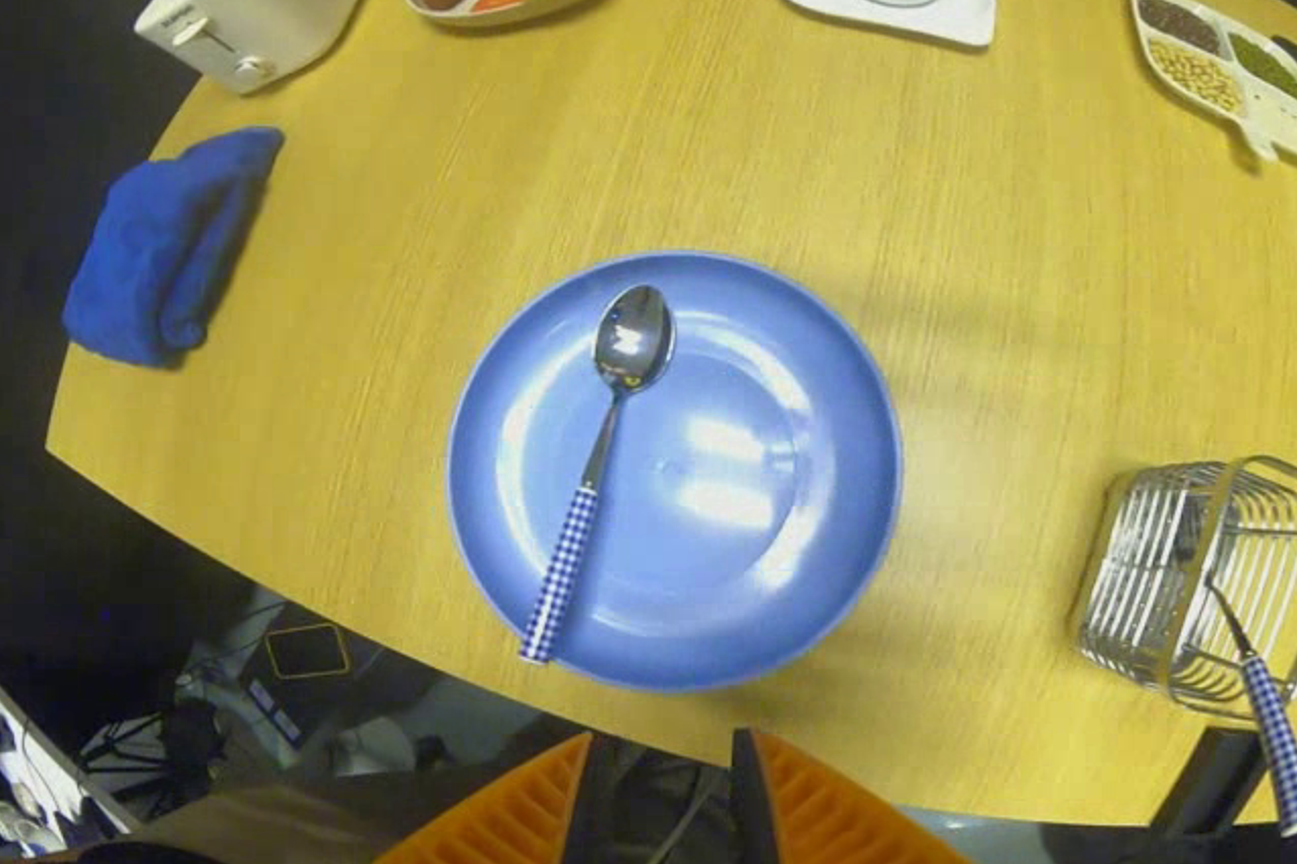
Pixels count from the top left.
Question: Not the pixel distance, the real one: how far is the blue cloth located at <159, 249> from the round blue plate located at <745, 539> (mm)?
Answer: Estimated: 442 mm.

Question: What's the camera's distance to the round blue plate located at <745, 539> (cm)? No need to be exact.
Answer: Its depth is about 29 cm.

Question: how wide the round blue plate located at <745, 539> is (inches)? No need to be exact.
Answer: Just about 8 in.

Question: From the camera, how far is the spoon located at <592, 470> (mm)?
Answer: Around 302 mm.

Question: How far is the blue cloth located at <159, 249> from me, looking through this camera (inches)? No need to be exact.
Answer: About 13 in from the camera.

